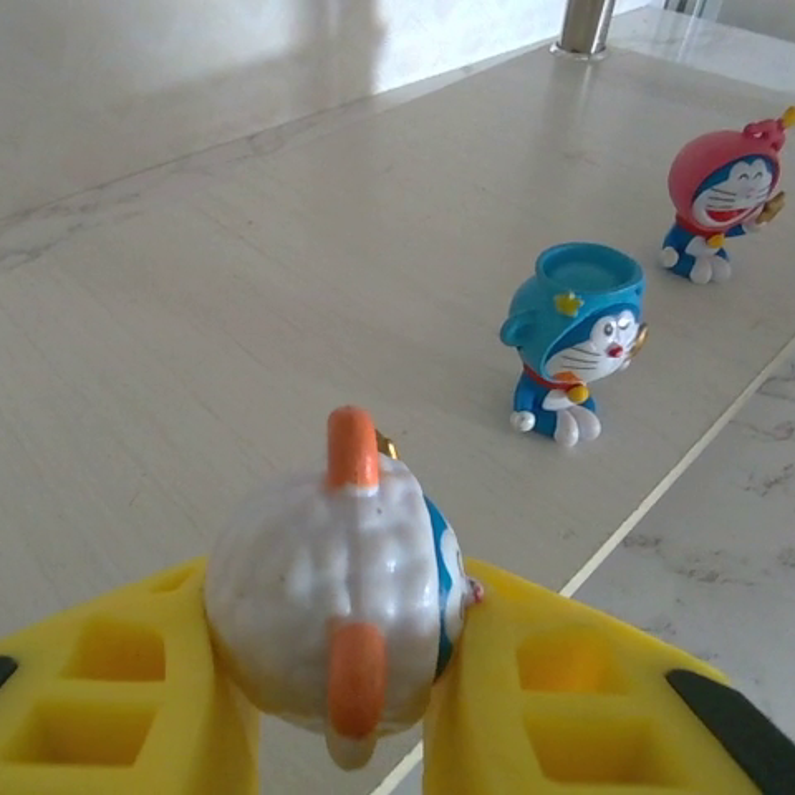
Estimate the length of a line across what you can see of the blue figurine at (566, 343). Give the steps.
Actual size ≈ 4.7 cm
Edges: (524, 431), (612, 249)
Size in the image = √((612 − 524)² + (431 − 249)²) = 202 px
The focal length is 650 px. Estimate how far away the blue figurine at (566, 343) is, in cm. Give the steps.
Distance from the camera = focal length × actual size / size in the image = 650 × 4.7 / 202 = 15.1 cm
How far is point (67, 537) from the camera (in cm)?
14.9
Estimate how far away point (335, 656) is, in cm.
5.8
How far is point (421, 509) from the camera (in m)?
0.067
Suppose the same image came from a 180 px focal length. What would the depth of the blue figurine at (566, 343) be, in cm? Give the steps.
Distance from the camera = focal length × actual size / size in the image = 180 × 4.7 / 202 = 4.2 cm
